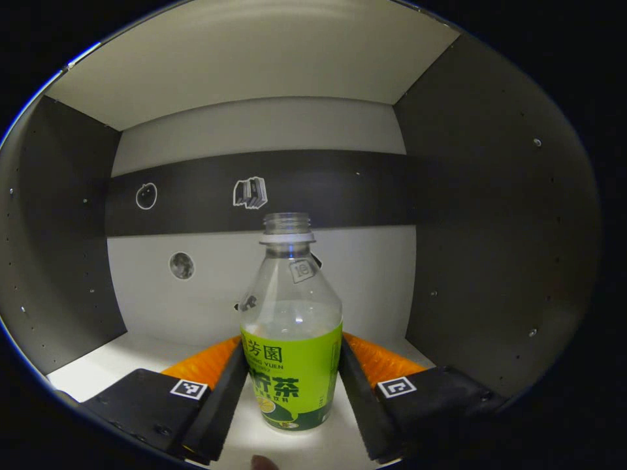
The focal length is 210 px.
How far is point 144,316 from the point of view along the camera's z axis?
0.238 meters

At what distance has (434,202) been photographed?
9.05 inches

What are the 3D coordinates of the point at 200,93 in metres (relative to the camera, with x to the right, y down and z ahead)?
(-0.160, -0.246, 0.209)

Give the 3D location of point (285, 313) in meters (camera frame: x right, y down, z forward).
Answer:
(-0.014, 0.045, 0.097)

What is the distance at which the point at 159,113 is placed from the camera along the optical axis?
0.226 meters

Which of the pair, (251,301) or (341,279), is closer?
(251,301)

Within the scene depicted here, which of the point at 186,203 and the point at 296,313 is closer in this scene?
the point at 296,313

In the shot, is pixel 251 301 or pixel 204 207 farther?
pixel 204 207

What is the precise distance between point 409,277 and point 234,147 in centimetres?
33.0

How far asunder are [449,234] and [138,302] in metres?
0.461

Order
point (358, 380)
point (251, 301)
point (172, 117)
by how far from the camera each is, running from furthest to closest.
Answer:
point (172, 117)
point (251, 301)
point (358, 380)

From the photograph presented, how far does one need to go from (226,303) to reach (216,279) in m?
0.042

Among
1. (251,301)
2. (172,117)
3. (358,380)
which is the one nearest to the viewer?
(358,380)

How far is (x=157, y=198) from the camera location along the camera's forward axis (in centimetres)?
23.8

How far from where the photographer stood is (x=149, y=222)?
237 mm

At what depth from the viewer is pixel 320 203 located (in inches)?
10.43

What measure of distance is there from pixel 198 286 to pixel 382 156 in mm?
336

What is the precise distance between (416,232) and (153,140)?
0.449 m

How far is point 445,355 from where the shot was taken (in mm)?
175

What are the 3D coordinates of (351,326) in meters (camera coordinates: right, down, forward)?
(0.059, 0.152, 0.276)

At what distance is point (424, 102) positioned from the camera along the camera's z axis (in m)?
0.192

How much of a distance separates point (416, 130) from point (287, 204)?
0.221 metres

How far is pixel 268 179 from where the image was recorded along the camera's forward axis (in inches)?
10.14
